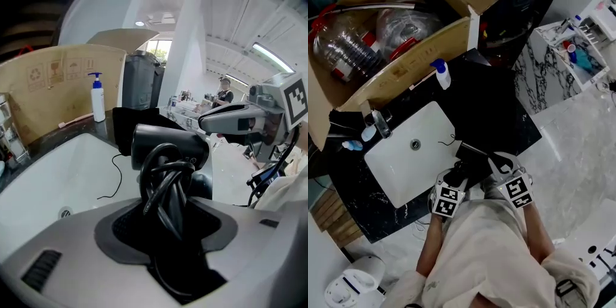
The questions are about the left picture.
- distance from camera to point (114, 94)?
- ~38.3 centimetres
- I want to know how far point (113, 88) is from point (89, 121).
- ~19.4 centimetres
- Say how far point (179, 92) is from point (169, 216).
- ~146.9 centimetres
